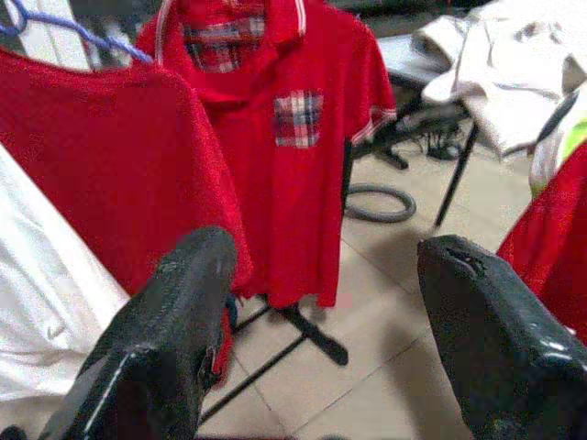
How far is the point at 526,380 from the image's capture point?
5.8 centimetres

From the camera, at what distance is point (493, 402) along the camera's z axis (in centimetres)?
6.7

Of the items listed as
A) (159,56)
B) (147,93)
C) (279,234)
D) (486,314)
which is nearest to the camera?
(486,314)

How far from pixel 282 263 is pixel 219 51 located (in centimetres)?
42.7

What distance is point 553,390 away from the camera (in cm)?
5.6

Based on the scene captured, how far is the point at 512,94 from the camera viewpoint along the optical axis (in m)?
0.504

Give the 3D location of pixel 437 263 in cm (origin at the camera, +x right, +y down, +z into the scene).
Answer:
(3.3, 1.1, 8.9)

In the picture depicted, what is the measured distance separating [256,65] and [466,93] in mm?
315

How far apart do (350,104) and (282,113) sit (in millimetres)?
114

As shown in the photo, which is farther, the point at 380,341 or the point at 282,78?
the point at 380,341

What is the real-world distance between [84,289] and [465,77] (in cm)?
56.5

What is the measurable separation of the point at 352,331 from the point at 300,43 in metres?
0.733

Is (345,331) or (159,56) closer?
(159,56)

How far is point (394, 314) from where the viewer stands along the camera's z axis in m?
1.041

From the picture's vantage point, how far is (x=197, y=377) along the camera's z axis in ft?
0.238

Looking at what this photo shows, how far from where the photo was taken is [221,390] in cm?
88.3

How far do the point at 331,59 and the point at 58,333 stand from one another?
52.3 centimetres

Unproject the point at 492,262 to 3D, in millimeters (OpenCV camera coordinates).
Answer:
(40, 9, 76)

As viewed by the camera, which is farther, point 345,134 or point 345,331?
point 345,331

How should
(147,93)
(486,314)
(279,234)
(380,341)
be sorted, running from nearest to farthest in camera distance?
(486,314) < (147,93) < (279,234) < (380,341)

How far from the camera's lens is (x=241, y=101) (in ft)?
1.970

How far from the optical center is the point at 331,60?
58.1cm

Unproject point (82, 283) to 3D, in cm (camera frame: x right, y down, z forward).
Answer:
(-22.5, 6.8, 39.1)
